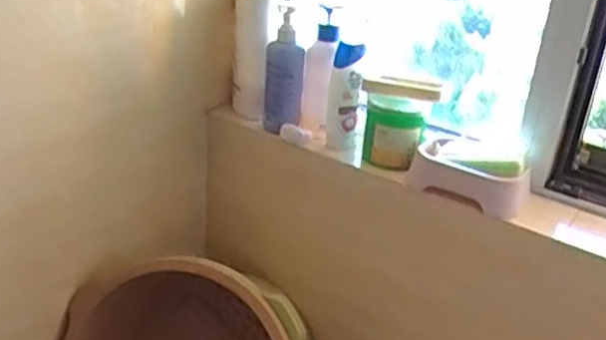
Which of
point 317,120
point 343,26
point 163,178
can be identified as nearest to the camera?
point 343,26

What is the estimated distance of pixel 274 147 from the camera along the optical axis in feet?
3.56

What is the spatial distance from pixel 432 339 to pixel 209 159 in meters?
0.52

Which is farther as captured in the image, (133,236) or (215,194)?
(215,194)

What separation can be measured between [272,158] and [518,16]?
0.95 meters

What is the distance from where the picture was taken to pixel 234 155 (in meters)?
1.14

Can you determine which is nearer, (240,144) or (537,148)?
(537,148)

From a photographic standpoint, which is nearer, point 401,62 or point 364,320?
point 401,62

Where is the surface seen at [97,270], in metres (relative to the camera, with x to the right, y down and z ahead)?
(-0.331, 0.162, 1.034)

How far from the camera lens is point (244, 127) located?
1072 mm

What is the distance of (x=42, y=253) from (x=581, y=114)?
2.626 feet

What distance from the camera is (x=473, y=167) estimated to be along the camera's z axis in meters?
0.86

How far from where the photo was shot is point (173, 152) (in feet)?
3.96

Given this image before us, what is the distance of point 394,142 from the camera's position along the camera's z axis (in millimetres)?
940

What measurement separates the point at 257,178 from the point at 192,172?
151mm

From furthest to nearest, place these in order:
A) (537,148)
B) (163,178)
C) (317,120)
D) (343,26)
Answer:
1. (163,178)
2. (317,120)
3. (343,26)
4. (537,148)

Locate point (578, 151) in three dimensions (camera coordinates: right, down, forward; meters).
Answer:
(0.395, -0.027, 0.912)

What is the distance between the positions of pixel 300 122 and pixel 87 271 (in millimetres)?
419

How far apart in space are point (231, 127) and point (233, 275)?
0.29 meters

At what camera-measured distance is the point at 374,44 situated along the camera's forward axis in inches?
38.72

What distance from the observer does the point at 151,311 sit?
3.358ft

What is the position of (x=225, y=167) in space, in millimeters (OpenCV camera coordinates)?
(-142, -6, 1175)

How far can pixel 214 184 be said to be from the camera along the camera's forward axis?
122.4cm
